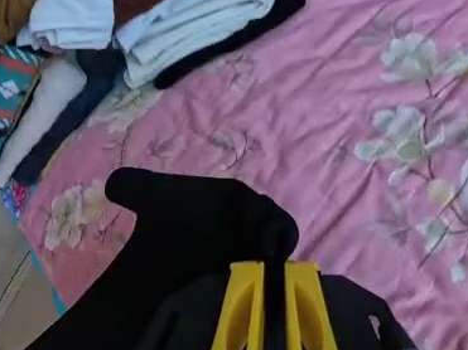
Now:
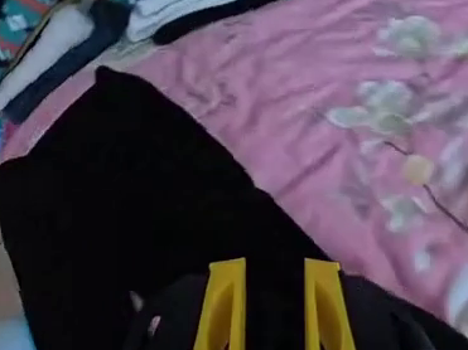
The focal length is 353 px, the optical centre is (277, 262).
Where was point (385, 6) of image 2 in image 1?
[382, 27]
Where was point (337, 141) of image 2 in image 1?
[366, 175]
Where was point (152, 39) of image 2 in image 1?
[152, 84]
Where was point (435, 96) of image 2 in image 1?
[446, 117]
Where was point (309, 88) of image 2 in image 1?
[329, 124]
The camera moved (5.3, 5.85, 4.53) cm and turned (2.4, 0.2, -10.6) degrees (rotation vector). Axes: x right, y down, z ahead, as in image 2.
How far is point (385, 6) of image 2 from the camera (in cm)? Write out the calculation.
Match in image 1: (382, 27)
Lens distortion: too large to triangulate
Estimated depth ~ 38.3 cm
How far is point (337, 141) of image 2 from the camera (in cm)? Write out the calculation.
Match in image 1: (366, 175)
Lens distortion: too large to triangulate
Estimated depth ~ 33.3 cm
